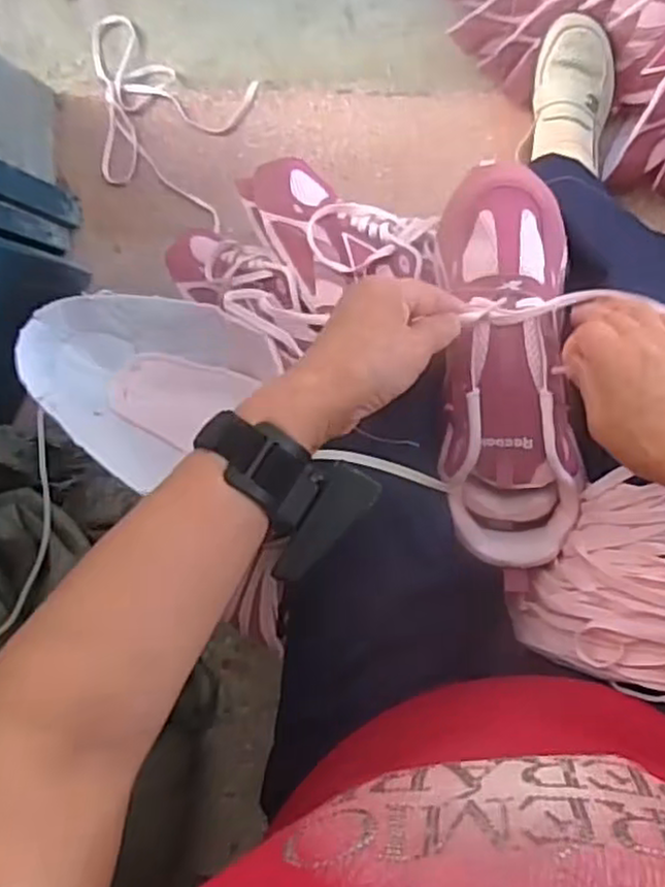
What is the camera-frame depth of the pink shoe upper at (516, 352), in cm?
48.0
